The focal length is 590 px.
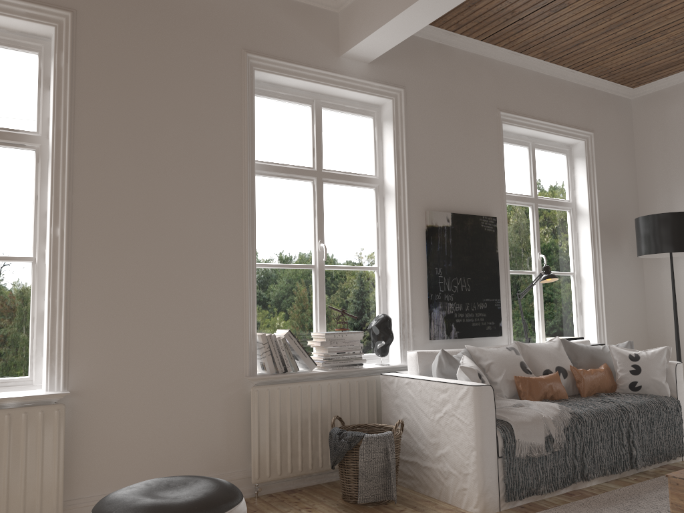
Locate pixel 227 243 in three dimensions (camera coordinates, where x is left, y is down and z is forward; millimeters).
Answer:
(659, -75, 3407)

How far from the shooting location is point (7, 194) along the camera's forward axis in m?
3.02

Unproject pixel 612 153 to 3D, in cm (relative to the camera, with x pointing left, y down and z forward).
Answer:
(-251, -96, 550)

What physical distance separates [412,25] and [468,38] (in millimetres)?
1151

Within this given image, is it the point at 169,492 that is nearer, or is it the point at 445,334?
the point at 169,492

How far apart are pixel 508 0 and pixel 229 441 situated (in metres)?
3.34

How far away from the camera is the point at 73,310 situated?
9.65 feet

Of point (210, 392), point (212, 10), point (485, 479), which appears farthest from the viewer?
point (212, 10)

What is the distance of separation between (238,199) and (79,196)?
86cm

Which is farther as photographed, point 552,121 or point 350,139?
point 552,121

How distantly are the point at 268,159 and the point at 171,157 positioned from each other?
2.39 feet

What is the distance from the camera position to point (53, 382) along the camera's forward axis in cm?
289

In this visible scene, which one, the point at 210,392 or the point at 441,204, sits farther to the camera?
the point at 441,204

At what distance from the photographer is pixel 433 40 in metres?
4.41

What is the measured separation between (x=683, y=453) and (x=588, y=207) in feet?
7.35

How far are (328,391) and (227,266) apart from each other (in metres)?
0.97

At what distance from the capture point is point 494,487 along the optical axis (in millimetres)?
2986

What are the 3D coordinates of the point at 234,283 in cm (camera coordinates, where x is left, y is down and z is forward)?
(62, 16, 341)

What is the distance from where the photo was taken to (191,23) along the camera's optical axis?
341 centimetres

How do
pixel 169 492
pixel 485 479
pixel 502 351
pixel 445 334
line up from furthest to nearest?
1. pixel 445 334
2. pixel 502 351
3. pixel 485 479
4. pixel 169 492

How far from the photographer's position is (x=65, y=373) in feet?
9.47

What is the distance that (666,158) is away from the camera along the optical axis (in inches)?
214

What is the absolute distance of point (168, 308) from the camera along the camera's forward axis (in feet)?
10.5
